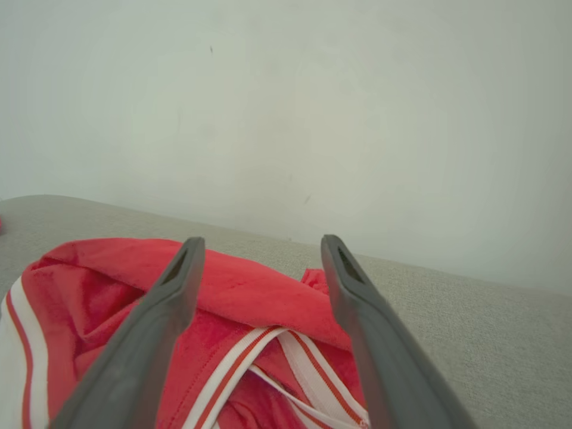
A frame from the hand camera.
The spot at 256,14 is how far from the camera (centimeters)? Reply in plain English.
From where the picture was taken, the spot at 256,14 is about 47.6 cm away.
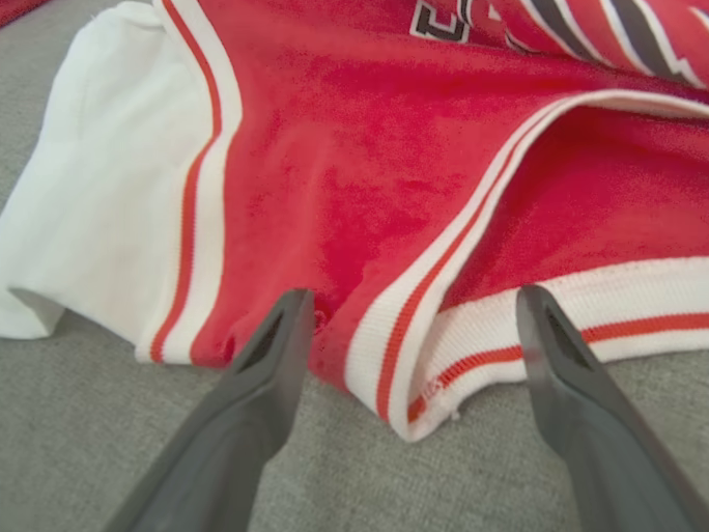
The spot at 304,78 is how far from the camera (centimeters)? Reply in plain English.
From where the picture was taken, the spot at 304,78 is about 17.7 cm away.
